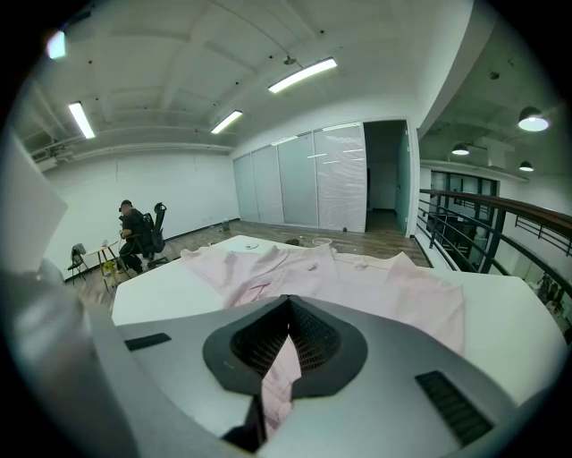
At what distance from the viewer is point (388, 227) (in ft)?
9.848

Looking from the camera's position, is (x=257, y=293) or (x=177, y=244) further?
(x=177, y=244)

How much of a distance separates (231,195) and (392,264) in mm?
5388

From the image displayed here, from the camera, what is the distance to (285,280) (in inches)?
11.58

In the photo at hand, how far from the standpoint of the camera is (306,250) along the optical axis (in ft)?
1.356

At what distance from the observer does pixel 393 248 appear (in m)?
2.002

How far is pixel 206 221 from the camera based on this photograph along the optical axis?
4.224 meters

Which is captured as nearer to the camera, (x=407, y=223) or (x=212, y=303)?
(x=212, y=303)

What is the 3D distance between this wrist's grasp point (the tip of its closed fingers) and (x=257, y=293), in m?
0.185

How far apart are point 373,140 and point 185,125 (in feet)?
18.482

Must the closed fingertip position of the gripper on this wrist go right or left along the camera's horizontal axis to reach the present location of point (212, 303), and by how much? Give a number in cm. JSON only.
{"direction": "left", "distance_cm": 15.6}

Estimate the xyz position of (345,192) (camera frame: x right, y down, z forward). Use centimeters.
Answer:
(122.3, -89.3, 280.4)

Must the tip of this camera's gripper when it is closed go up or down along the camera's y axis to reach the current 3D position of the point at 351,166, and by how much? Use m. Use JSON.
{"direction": "up", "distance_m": 1.464}

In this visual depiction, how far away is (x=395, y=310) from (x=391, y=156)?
591.0cm

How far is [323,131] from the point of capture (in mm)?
2608

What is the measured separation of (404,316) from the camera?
155 mm

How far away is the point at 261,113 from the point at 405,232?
16.281ft

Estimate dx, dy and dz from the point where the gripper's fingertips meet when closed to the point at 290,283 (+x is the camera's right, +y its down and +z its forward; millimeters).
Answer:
(5, 61, 183)

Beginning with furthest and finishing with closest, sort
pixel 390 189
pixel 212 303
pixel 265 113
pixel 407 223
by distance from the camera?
1. pixel 390 189
2. pixel 265 113
3. pixel 407 223
4. pixel 212 303

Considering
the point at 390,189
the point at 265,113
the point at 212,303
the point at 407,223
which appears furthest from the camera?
the point at 390,189

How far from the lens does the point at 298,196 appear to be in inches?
136.54

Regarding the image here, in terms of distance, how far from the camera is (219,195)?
4429mm

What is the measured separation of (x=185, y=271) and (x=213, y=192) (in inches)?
190.45

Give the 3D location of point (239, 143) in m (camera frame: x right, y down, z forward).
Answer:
(-1.793, -3.138, 4.029)

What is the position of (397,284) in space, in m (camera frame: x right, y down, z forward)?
(0.211, 0.102, 0.215)

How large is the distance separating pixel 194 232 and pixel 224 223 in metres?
1.233

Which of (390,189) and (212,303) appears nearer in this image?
(212,303)
